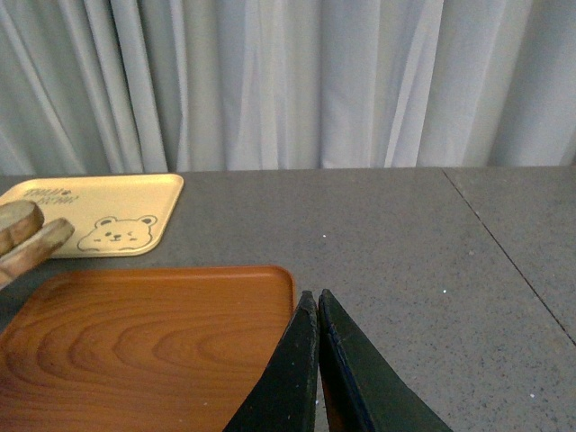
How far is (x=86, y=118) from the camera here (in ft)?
2.151

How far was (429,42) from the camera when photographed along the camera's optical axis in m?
0.534

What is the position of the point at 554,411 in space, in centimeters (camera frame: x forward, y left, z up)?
(30.3, -22.7, -16.3)

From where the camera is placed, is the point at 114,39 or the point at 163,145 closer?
the point at 114,39

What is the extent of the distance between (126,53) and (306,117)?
1.035ft

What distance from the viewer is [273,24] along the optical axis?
0.542 m

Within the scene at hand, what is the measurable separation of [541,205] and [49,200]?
821 millimetres

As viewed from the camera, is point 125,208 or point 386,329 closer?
point 386,329

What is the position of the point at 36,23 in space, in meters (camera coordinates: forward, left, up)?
(0.569, 0.403, 0.315)

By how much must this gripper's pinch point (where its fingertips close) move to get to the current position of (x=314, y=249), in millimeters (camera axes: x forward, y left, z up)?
(389, -28, -18)

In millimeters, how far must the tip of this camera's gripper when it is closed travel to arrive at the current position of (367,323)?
307

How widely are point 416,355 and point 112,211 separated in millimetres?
492

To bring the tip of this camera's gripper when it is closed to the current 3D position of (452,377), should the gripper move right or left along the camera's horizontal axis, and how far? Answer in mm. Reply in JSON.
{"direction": "right", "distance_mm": 144}

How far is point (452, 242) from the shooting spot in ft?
1.636

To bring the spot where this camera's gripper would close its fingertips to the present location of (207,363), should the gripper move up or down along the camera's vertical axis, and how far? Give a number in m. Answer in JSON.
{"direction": "down", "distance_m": 0.116}

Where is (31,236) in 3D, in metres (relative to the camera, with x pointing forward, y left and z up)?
(0.350, 0.253, -0.016)

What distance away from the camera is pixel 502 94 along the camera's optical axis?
631 mm

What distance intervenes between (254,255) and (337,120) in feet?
0.976

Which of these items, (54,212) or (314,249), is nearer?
(314,249)

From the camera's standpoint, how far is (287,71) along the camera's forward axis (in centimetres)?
59.0

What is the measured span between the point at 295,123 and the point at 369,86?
144 millimetres

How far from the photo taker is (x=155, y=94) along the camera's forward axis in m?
0.628

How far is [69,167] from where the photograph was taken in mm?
695

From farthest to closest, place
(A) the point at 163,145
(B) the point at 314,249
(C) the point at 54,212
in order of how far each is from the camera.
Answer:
(A) the point at 163,145
(C) the point at 54,212
(B) the point at 314,249

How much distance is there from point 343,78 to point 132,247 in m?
0.418

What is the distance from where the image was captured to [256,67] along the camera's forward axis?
1.877 feet

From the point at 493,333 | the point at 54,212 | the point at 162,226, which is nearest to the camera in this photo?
the point at 493,333
